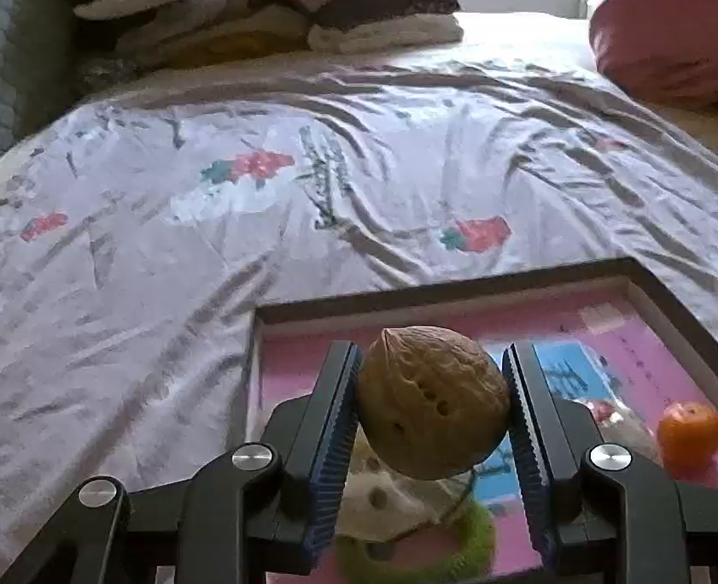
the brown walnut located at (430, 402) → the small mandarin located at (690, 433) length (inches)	8.8
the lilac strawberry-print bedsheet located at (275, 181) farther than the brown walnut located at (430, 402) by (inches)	19.1
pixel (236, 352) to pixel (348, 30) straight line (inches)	38.4
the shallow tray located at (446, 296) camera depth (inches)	15.4
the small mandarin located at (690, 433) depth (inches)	9.5
